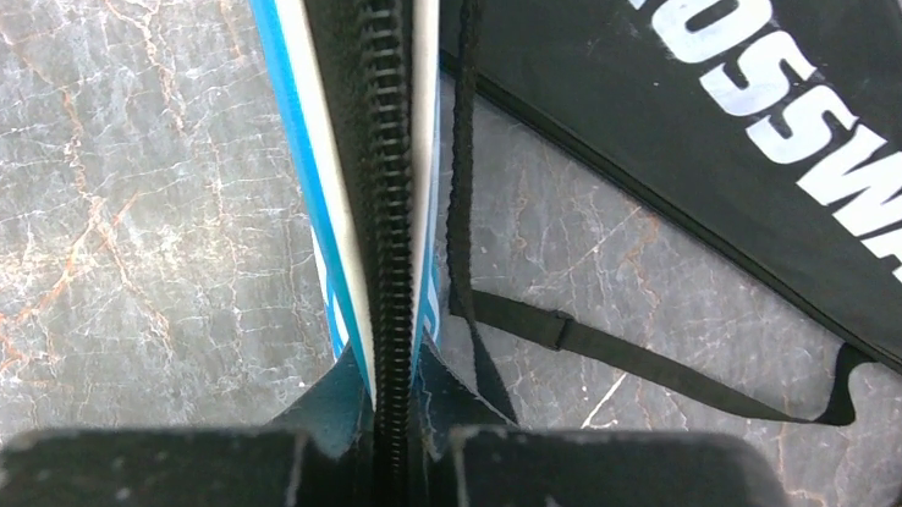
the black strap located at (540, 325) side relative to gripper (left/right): right
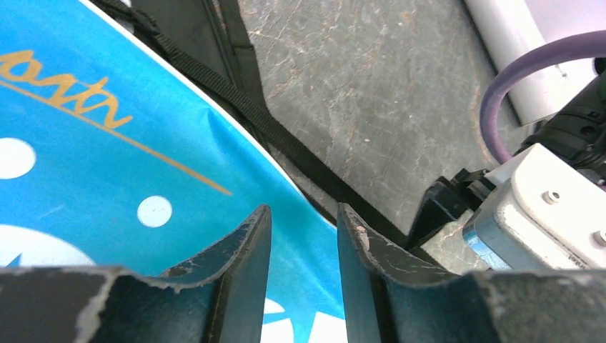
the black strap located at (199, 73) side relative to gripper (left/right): left
